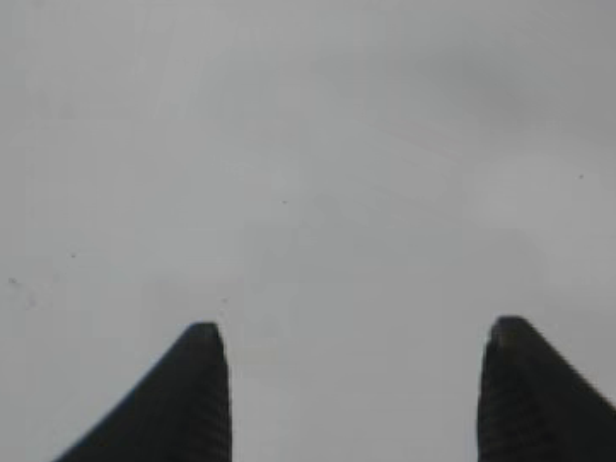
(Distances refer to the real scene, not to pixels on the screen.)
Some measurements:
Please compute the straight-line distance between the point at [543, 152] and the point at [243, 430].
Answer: 14.8 centimetres.
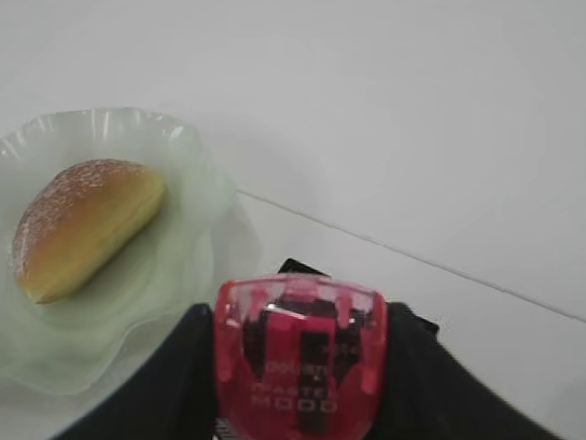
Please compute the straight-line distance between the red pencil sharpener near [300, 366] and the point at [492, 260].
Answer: 27.5 centimetres.
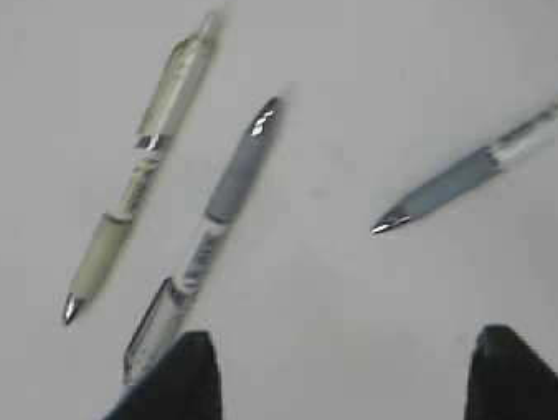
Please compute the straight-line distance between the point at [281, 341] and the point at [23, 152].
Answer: 14.5 centimetres.
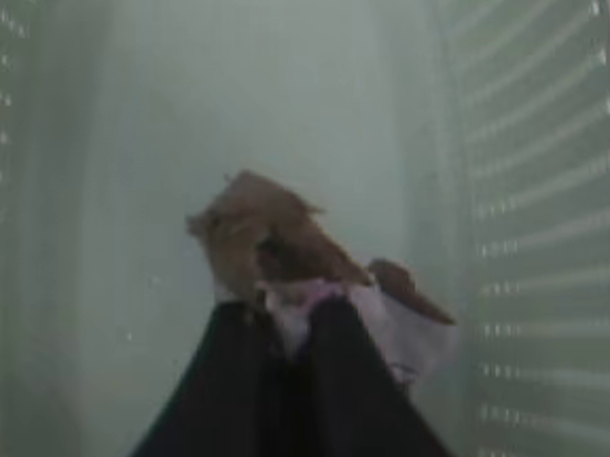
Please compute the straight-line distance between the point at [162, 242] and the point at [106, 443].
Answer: 5.6 centimetres.
